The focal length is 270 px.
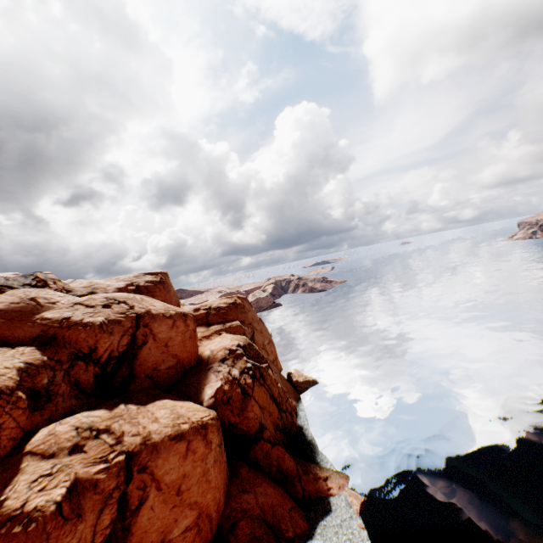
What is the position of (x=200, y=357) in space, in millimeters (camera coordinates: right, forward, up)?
(-10013, 38375, -12172)

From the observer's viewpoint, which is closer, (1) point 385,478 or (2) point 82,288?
(1) point 385,478

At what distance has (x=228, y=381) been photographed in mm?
32250

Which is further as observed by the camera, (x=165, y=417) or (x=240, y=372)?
(x=240, y=372)

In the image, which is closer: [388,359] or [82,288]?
[82,288]

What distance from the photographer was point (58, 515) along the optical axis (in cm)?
1573

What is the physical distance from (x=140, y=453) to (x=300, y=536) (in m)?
16.4

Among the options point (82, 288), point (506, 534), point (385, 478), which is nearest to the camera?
point (506, 534)

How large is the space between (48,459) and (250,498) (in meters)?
16.7

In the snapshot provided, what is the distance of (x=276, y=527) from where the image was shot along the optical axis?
24.0 meters

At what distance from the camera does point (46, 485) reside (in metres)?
16.7

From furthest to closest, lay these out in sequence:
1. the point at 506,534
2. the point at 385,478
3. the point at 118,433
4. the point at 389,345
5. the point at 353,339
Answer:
the point at 353,339
the point at 389,345
the point at 385,478
the point at 506,534
the point at 118,433

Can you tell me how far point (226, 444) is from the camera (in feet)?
98.1

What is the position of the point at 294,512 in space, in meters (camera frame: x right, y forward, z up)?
(2.23, 25.95, -22.99)

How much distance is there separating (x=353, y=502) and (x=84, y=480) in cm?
2533

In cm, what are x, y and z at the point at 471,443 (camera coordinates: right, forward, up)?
(2369, 3219, -2037)

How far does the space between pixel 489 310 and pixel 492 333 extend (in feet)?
54.2

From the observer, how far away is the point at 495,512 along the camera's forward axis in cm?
2439

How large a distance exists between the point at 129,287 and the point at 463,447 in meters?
47.4

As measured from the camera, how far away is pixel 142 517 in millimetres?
19422

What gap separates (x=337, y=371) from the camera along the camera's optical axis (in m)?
56.9

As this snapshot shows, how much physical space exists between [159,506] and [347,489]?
20.2 metres

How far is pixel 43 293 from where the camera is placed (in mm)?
29953
